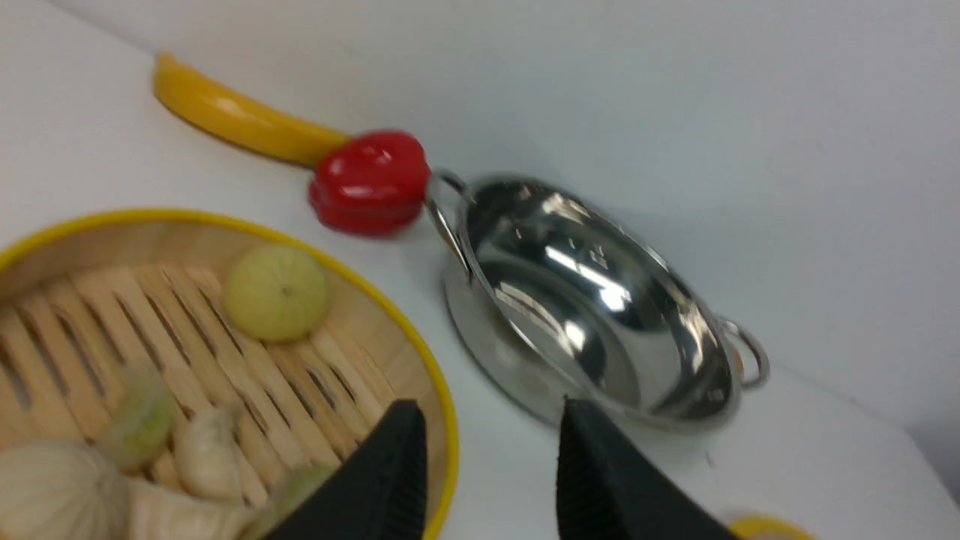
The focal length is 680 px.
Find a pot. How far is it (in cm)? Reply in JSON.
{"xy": [585, 323], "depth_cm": 60.1}
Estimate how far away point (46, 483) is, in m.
0.225
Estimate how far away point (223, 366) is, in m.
0.338
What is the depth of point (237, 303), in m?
0.349
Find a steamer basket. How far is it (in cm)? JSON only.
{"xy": [111, 278], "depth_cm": 33.6}
